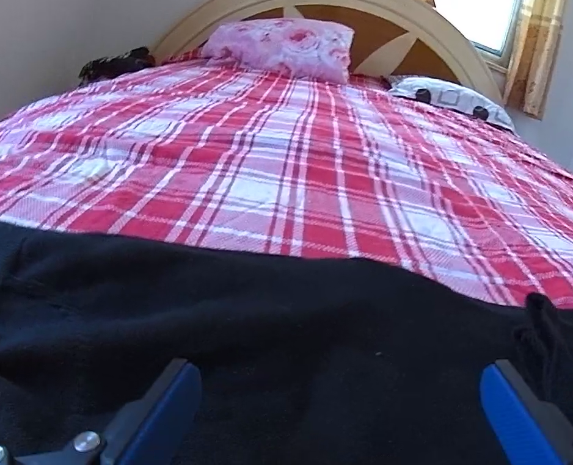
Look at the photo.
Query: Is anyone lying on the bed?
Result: No
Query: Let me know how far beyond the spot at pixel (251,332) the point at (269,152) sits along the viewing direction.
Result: 263 millimetres
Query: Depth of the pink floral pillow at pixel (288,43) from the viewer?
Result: 1215 millimetres
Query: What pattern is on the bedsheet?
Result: Plaid
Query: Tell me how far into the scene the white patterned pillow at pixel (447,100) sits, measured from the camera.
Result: 1379 millimetres
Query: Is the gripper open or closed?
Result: Open
